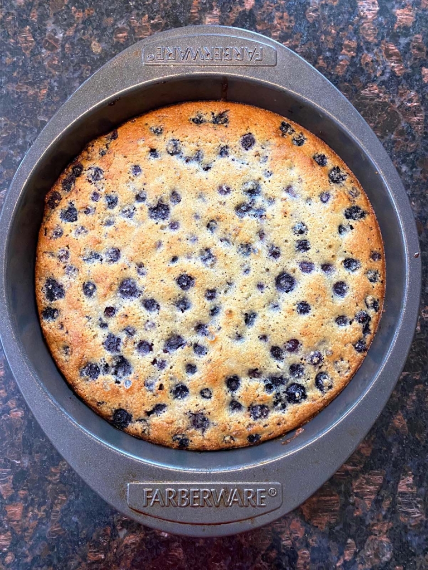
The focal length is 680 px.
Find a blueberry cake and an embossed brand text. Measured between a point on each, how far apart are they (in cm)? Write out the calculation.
Blueberry cake: pixel (209, 275), depth ≈ 42.6 cm
Embossed brand text: pixel (205, 497), depth ≈ 40.3 cm
Difference across the image ≈ 13.3 cm
Depth difference = 42.6 - 40.3 = 2.3 cm
Distance = √(difference across the image² + depth difference²) = √(13.3² + 2.3²) = 13.5 cm
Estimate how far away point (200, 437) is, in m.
0.425
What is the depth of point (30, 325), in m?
0.425
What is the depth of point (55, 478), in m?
0.457
